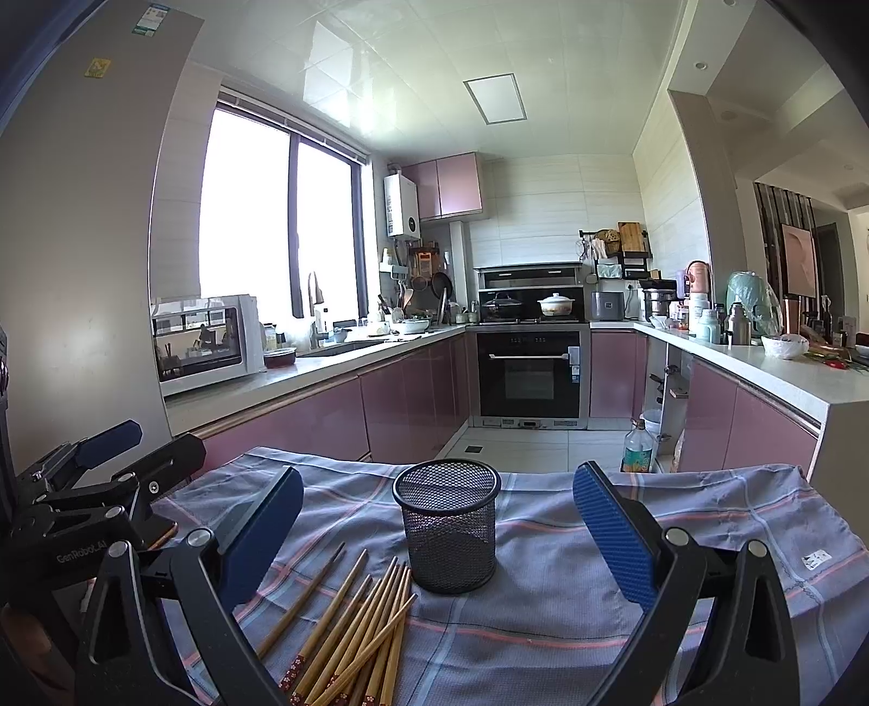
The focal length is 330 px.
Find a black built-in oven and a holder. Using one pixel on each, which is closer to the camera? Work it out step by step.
Black built-in oven: pixel (529, 374), depth ≈ 237.2 cm
Holder: pixel (446, 524), depth ≈ 23.1 cm
Comparison: 23.1 < 237.2
Closer to the camera: holder
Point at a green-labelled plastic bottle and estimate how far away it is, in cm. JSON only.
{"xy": [636, 446], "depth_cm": 149.6}
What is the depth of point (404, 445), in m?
1.56
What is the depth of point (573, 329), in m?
2.17
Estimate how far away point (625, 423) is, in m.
2.16
